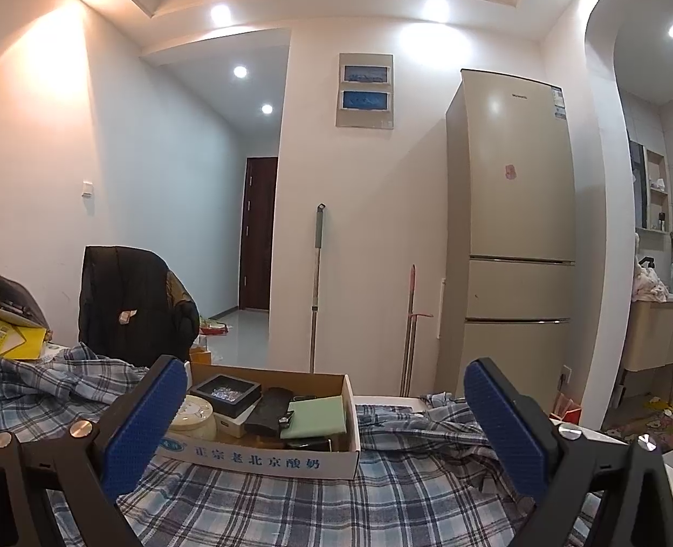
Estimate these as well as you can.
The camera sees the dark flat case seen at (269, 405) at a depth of 37.9 centimeters.
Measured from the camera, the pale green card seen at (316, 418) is 35.0 centimeters away.
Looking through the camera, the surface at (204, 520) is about 20.5 centimeters away.
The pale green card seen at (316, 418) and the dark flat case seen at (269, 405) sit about 6.6 centimeters from each other.
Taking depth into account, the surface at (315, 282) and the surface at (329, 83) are 115.4 centimeters apart.
